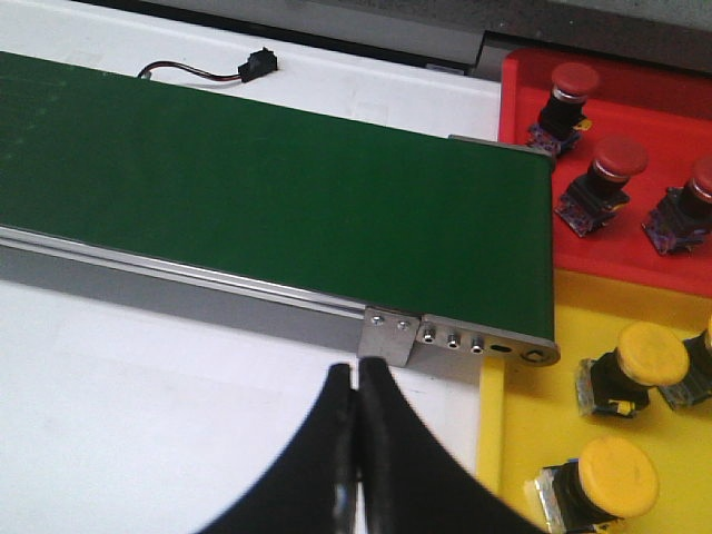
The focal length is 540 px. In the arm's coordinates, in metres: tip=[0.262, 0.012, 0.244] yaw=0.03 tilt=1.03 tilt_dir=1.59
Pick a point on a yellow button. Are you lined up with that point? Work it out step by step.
Yellow button: pixel (616, 473)
Where the gripper would land, going straight down: below the picture
Error right in the picture ≈ 0.122 m
Error up in the picture ≈ 0.029 m
Picture right, in the arm's axes = (cos(yaw), sin(yaw)) = (cos(0.03), sin(0.03)) = (1.000, 0.030)
Picture up, in the arm's axes = (-sin(yaw), cos(yaw)) = (-0.030, 1.000)
Move = error right * picture right + error up * picture up = 0.122 * (1.000, 0.030) + 0.029 * (-0.030, 1.000) = (0.121, 0.033) m
Target = tip + move = (0.262, 0.012) + (0.121, 0.033) = (0.383, 0.045) m
Distance to move = sqrt(0.121^2 + 0.033^2) = 0.125 m
Lined up (within 0.02 m)? 0.125 >= 0.02, so no
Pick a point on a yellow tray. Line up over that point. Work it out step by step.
Yellow tray: pixel (532, 427)
Where the gripper would land, going straight down: below the picture
Error right in the picture ≈ 0.110 m
Error up in the picture ≈ 0.079 m
Picture right, in the arm's axes = (cos(yaw), sin(yaw)) = (cos(0.03), sin(0.03)) = (1.000, 0.030)
Picture up, in the arm's axes = (-sin(yaw), cos(yaw)) = (-0.030, 1.000)
Move = error right * picture right + error up * picture up = 0.110 * (1.000, 0.030) + 0.079 * (-0.030, 1.000) = (0.108, 0.082) m
Target = tip + move = (0.262, 0.012) + (0.108, 0.082) = (0.370, 0.094) m
Distance to move = sqrt(0.108^2 + 0.082^2) = 0.136 m
Lined up to begin with (within 0.02 m)? 0.136 >= 0.02, so no
